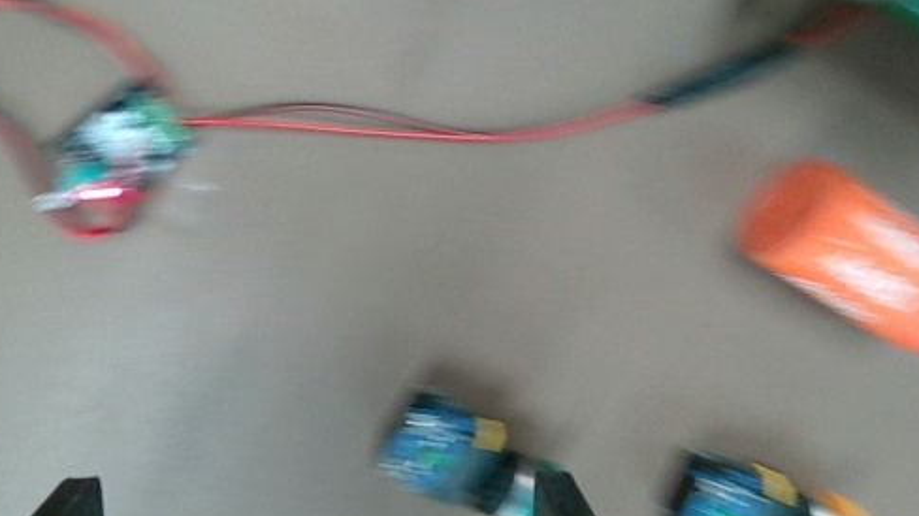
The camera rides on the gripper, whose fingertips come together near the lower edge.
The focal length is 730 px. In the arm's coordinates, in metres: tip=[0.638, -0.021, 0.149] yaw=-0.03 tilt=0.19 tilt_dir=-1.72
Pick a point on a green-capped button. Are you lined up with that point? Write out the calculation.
Green-capped button: at (458, 456)
Spot straight below the gripper: (353, 258)
Error right in the image: about 0.044 m
Error up in the image: about -0.080 m
Image right, in the arm's axes = (cos(yaw), sin(yaw)) = (cos(-0.03), sin(-0.03)) = (1.000, -0.030)
Image up, in the arm's axes = (-sin(yaw), cos(yaw)) = (0.030, 1.000)
Move = error right * image right + error up * image up = 0.044 * (1.000, -0.030) + (-0.080) * (0.030, 1.000) = (0.042, -0.081) m
New position = tip + move = (0.638, -0.021) + (0.042, -0.081) = (0.680, -0.102) m
Length of the move = sqrt(0.042^2 + (-0.081)^2) = 0.091 m
Lined up (within 0.02 m)? 0.091 >= 0.02, so no
